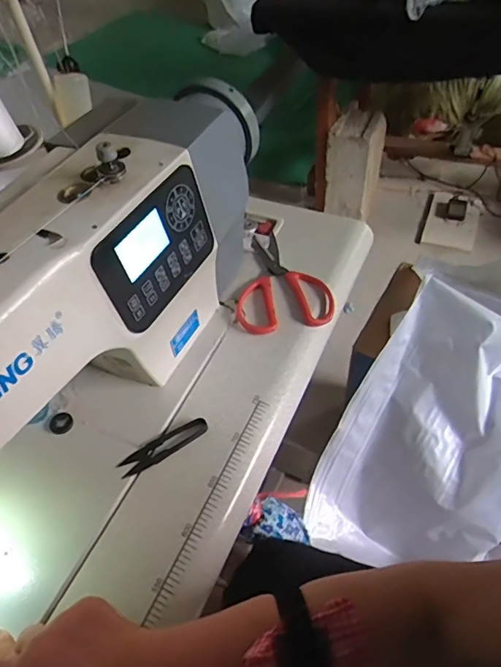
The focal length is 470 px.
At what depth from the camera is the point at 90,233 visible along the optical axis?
379 millimetres

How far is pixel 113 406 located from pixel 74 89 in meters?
0.489

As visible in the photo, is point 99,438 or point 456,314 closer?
point 99,438

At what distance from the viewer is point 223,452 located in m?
0.492

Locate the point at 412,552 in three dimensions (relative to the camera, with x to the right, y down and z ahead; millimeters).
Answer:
(266, 360, 771)

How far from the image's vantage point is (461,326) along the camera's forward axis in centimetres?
68.9

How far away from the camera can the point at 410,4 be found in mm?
1207

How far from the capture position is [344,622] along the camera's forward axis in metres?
0.342

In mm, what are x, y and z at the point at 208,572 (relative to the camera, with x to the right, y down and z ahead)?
(-38, 219, 430)

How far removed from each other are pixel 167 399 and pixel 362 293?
46.32 inches

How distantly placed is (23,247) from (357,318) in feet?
4.332

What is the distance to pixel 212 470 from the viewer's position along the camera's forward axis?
18.89 inches

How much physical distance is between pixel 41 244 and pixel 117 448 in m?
0.234

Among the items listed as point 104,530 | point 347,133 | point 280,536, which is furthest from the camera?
point 347,133

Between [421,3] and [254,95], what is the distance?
2.894 ft

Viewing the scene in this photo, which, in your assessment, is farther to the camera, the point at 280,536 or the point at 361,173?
the point at 361,173

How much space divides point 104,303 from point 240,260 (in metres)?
0.289

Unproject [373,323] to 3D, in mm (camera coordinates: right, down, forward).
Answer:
(228, -18, 871)

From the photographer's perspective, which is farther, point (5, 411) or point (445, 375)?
point (445, 375)

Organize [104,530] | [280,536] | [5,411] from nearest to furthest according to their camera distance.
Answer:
[5,411] → [104,530] → [280,536]

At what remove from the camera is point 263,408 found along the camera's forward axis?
52.3cm

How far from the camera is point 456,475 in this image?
2.333 ft

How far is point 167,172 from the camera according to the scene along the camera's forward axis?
1.420 feet
